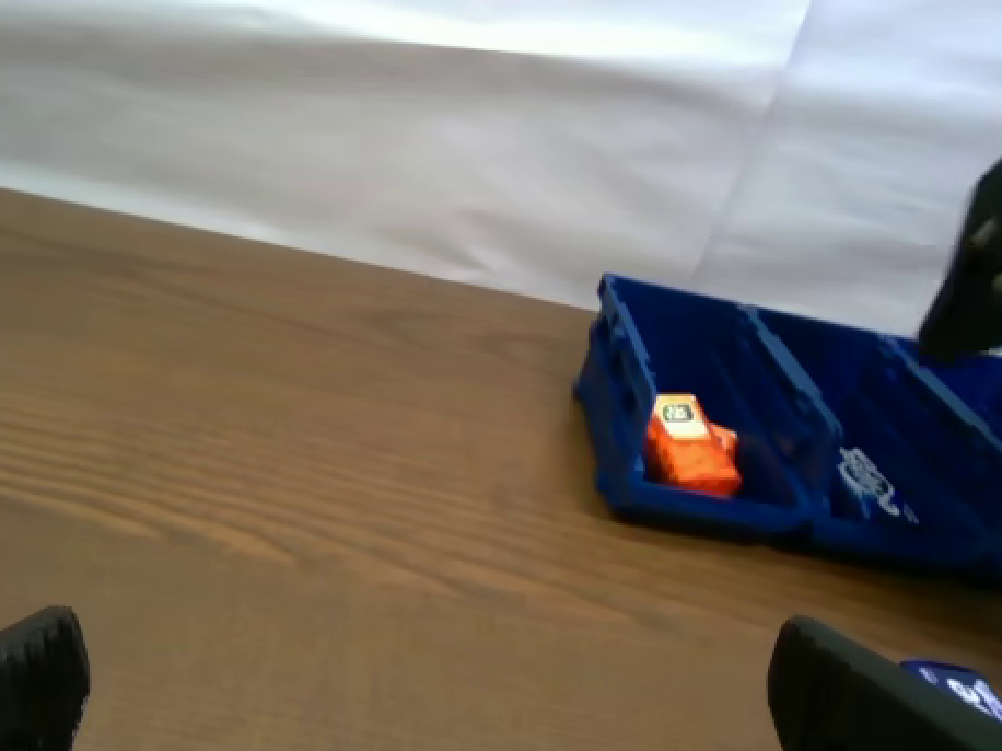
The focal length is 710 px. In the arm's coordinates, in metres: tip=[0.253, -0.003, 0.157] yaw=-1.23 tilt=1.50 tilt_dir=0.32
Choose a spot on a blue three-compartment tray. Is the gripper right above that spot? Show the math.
Blue three-compartment tray: at (994, 460)
Spot straight below the gripper: below the image
Offset right in the image ≈ 0.311 m
Offset up in the image ≈ 0.252 m
Image right, in the arm's axes = (cos(yaw), sin(yaw)) = (cos(-1.23), sin(-1.23)) = (0.334, -0.942)
Image up, in the arm's axes = (-sin(yaw), cos(yaw)) = (0.942, 0.334)
Move = offset right · image right + offset up · image up = 0.311 · (0.334, -0.942) + 0.252 · (0.942, 0.334) = (0.341, -0.209) m
Target = tip + move = (0.253, -0.003) + (0.341, -0.209) = (0.594, -0.212) m
Length of the move = √(0.341² + (-0.209)²) = 0.400 m
Lined up (within 0.02 m)? 0.400 ≥ 0.02, so no
